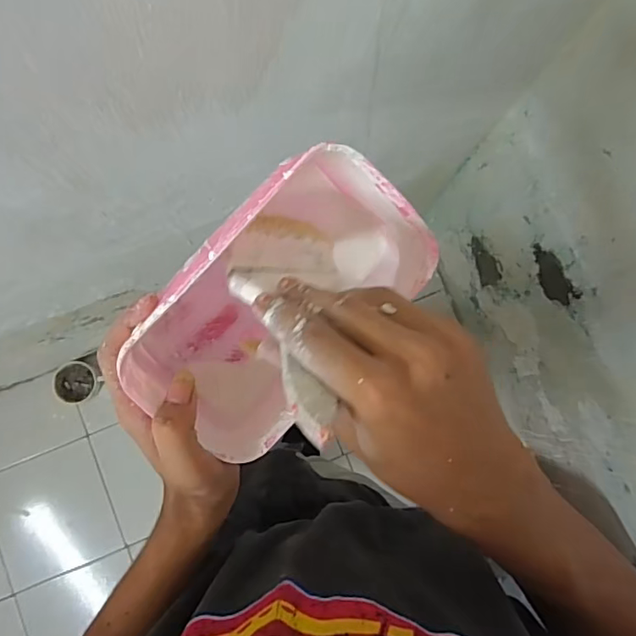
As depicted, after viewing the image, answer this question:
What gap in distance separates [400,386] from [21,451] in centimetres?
144.4

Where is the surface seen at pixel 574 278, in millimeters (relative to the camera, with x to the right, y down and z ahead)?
(414, -65, 862)

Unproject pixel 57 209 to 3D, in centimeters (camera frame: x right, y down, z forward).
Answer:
(-28.0, -11.6, 54.9)

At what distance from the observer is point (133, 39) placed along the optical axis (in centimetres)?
35.6

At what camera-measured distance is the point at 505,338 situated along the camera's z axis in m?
1.195

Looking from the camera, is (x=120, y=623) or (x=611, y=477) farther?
(x=611, y=477)

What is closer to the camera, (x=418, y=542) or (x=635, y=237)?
(x=418, y=542)

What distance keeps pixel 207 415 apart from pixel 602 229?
2.148ft

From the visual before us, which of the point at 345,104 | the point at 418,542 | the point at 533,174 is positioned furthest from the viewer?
the point at 533,174

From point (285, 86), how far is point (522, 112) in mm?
492

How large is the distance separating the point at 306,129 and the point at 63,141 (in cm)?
26.7

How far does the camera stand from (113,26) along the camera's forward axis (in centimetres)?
33.9

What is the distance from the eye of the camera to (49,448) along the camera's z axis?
4.507 feet

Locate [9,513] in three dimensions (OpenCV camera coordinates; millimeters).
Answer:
(-805, 510, 1340)

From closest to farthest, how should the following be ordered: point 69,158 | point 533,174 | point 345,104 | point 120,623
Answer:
1. point 120,623
2. point 69,158
3. point 345,104
4. point 533,174

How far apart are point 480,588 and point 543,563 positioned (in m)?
0.056

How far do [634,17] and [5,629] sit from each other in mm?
1696

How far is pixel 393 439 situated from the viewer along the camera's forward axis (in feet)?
0.758

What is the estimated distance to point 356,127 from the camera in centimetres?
64.9

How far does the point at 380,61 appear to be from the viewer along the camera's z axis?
0.526m

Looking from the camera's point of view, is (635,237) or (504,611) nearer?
(504,611)

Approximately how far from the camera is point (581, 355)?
0.939 meters

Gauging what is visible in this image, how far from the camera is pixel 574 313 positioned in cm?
90.6
